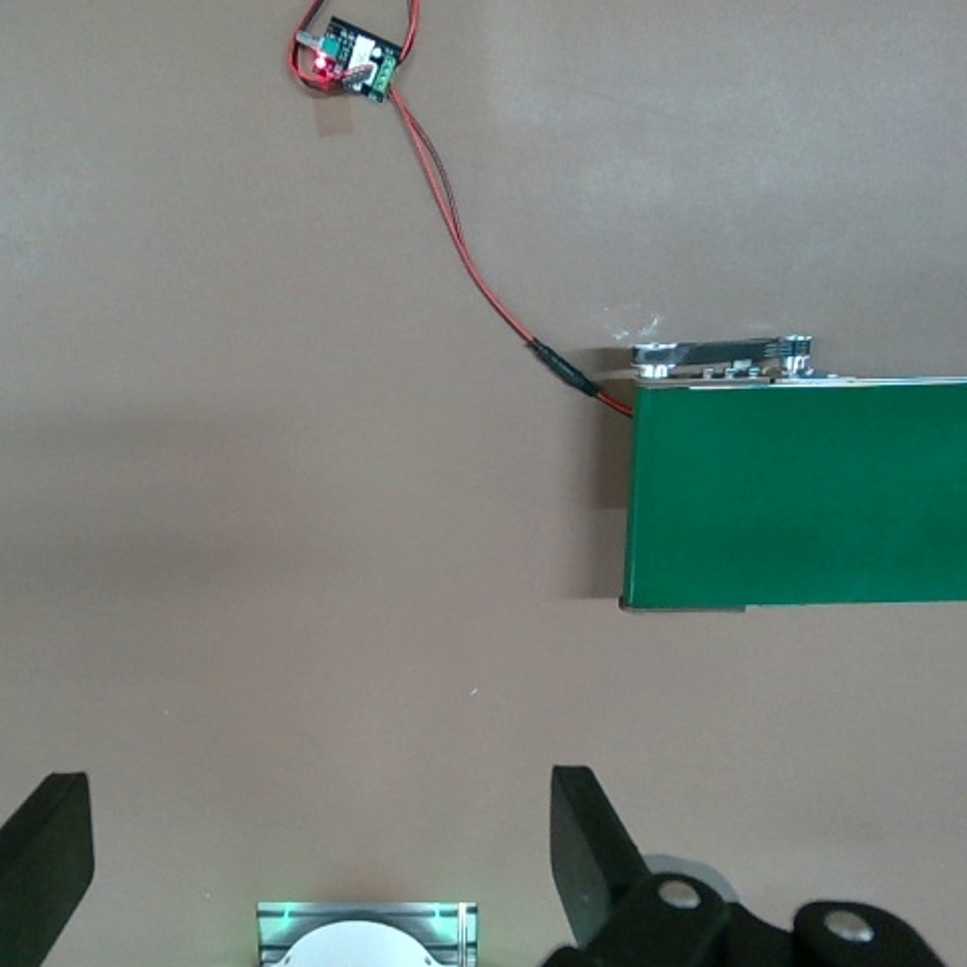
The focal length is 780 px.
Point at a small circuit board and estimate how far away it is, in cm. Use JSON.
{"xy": [361, 61], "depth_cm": 49.0}
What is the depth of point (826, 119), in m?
0.503
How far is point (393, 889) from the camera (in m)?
0.679
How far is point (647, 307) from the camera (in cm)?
53.9
